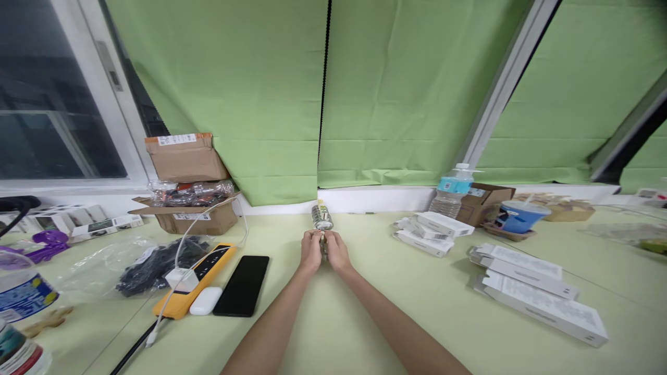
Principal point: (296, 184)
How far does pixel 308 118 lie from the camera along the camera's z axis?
24.30 inches

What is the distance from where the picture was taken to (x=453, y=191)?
59.1 centimetres

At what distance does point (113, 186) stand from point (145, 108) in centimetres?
49.2

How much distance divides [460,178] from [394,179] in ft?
0.82

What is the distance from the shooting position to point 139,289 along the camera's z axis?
0.34 meters

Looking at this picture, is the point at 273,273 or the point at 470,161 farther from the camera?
the point at 470,161

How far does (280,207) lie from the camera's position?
0.70 m

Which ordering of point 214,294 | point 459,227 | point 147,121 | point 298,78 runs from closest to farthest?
point 214,294
point 459,227
point 298,78
point 147,121

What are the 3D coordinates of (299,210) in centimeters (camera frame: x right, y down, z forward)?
(1.2, 15.4, 71.6)

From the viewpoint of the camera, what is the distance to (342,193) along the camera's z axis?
0.70m

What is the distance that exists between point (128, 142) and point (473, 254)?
4.229 feet

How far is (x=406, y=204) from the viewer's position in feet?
2.48

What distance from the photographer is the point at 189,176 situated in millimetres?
566

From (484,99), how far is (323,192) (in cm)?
79.6

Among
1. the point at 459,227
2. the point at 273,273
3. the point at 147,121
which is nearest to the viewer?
the point at 273,273

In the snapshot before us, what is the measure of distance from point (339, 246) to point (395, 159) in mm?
617

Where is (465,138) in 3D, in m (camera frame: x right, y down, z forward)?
(0.757, -0.270, 0.728)

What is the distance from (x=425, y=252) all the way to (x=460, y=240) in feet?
0.67

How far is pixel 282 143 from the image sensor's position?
632mm

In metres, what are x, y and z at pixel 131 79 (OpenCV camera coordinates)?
(-0.546, -0.461, 0.540)

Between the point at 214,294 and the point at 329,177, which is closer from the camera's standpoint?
the point at 214,294

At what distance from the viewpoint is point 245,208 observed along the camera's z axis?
2.225 ft

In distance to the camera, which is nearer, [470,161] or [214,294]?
[214,294]
